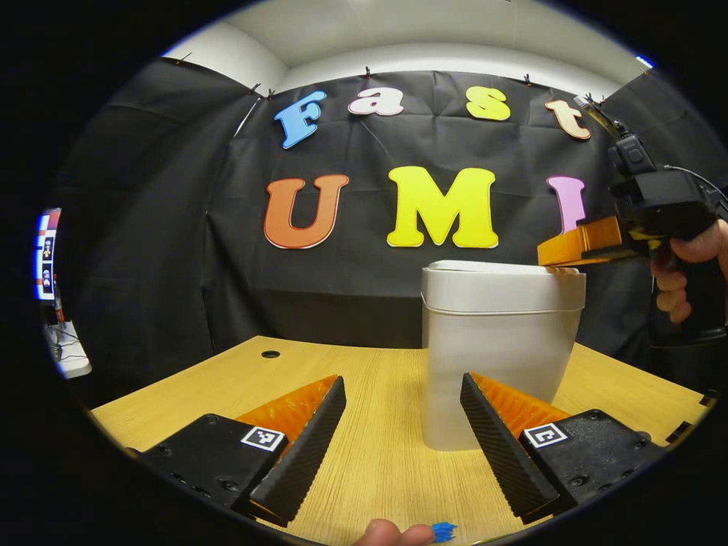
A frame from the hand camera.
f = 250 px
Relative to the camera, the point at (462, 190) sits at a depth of 658 mm.
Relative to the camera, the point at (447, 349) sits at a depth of 209 mm.
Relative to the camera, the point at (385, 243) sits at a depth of 681 mm.
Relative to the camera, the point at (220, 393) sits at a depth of 353 mm.
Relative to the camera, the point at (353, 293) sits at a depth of 668 mm.
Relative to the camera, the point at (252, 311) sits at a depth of 739 mm.
